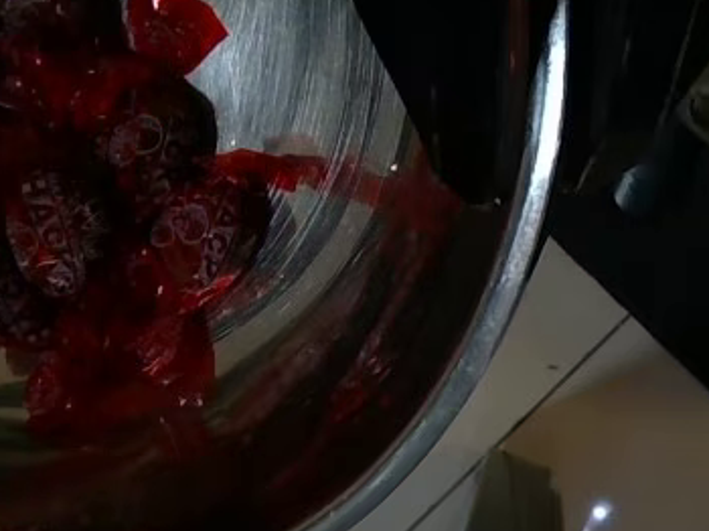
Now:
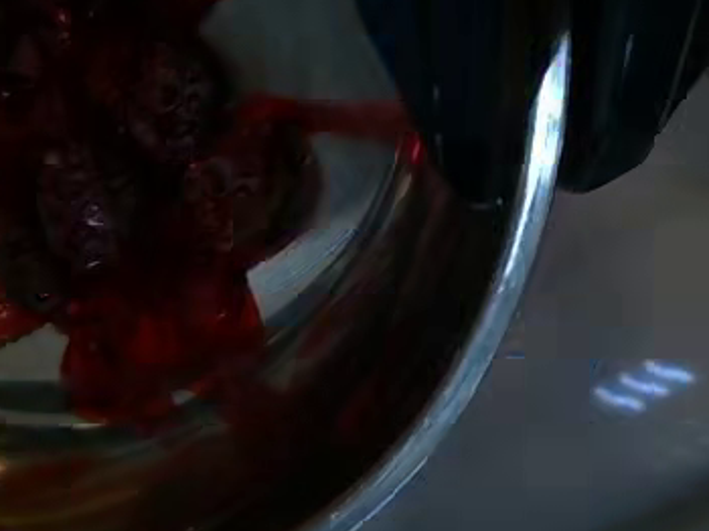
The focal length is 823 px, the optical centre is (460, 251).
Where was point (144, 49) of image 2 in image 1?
moved
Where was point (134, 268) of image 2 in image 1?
moved
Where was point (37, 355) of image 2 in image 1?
moved
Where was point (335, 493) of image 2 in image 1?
on the gripper
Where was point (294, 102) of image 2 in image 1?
moved
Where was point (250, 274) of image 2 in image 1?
moved
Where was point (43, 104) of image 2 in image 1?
moved
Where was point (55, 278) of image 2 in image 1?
moved
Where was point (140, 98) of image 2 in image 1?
moved
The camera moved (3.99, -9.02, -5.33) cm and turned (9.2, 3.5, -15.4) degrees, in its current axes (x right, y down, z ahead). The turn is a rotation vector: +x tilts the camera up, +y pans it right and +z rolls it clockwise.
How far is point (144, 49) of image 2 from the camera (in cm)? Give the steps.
In image 1: it moved, so can't triangulate
Estimated depth ≈ 12.9 cm
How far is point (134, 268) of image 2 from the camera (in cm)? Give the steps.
In image 1: it moved, so can't triangulate
Estimated depth ≈ 13.5 cm
